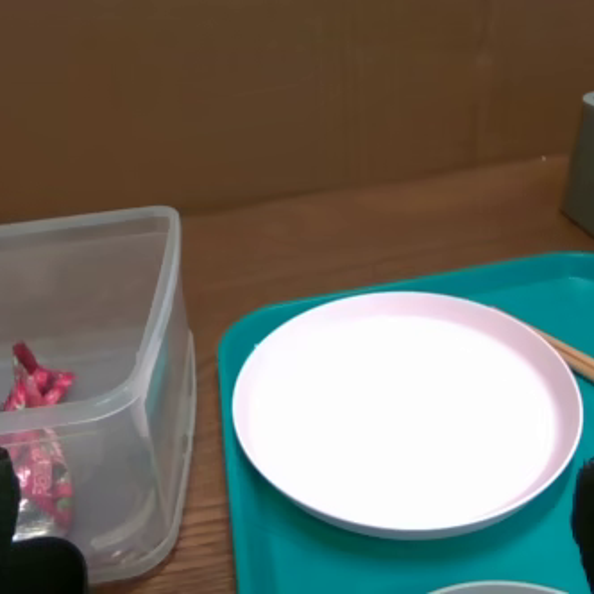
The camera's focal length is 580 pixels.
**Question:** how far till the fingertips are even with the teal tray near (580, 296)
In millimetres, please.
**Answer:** Along the gripper's pointing direction, the teal tray near (580, 296) lies ahead of the fingertips by 296 mm.

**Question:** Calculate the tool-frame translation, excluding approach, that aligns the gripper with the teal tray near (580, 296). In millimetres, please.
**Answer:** To line the gripper up with the teal tray near (580, 296) in its own frame, it should move 202 mm to the right and 125 mm down.

